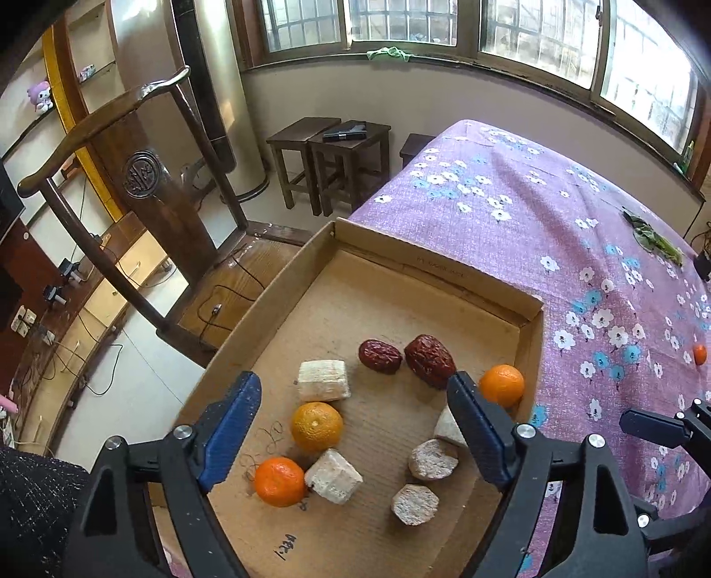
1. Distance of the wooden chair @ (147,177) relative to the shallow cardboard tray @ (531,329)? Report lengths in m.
0.692 meters
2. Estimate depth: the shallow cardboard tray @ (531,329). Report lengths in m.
0.201 meters
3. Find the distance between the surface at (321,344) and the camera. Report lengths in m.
0.213 meters
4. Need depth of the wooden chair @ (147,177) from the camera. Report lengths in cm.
41.2 centimeters
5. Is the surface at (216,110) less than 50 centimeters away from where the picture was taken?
Nope
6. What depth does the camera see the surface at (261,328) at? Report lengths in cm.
20.4 centimeters
